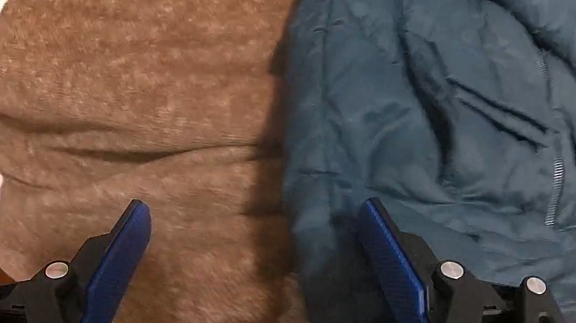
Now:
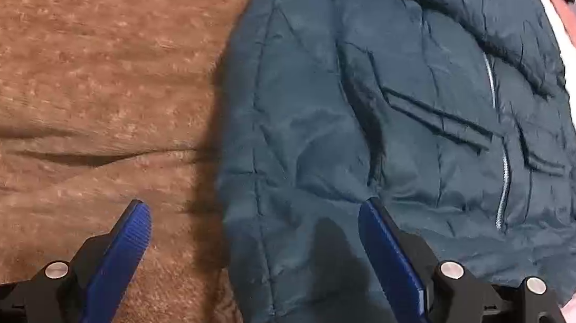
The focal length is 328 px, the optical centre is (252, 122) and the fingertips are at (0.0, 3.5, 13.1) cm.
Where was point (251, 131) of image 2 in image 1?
[320, 125]
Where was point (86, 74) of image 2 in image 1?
[130, 63]
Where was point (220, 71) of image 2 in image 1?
[279, 59]
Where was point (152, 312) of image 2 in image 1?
out of view
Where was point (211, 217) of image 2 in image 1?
[274, 221]
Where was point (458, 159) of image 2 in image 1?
[519, 157]
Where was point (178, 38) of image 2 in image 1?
[230, 24]
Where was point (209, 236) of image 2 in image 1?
[272, 242]
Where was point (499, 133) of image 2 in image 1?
[554, 130]
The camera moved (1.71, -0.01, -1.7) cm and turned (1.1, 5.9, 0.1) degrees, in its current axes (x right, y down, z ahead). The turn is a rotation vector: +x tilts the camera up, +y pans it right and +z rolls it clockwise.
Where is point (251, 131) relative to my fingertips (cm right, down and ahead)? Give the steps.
Same point in image 1: (320, 125)
Lens distortion: small
Corrected for the turn = (320, 125) rotated by (-1.1, -5.9, -0.1) degrees = (285, 131)
Parallax in x = 285 - 251 = 34 px
Pixels from centre = 285 - 252 = 33 px
Depth = (focal length * move right - pixels from centre * move ahead) / parallax = (328 * 1.71 - 33 * (-1.7)) / 34 = (560.88 - (-56.1)) / 34 = 616.98 / 34 = 18.1 cm
Right of the camera = (x - centre x) * depth / focal length = (251 - 252) * 18.1 / 328 = -0.1 cm
Down from the camera = (y - centre y) * depth / focal length = (131 - 122) * 18.1 / 328 = 0.5 cm
From the fingertips = (right, down, depth) - fingertips = (-0.1, 0.5, 18.1) - (0.0, 3.5, 13.1) = (-0.1, -3.0, 5.0) cm
Between the fingers? no
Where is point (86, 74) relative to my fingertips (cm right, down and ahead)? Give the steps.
Same point in image 1: (130, 63)
Lens distortion: too large to triangulate
Depth by eye ~ 20.6 cm
Right of the camera ~ -11.6 cm
Down from the camera ~ -3.3 cm
From the fingertips = (right, down, depth) - fingertips = (-11.6, -3.3, 20.6) - (0.0, 3.5, 13.1) = (-11.6, -6.8, 7.5) cm
Between the fingers? no
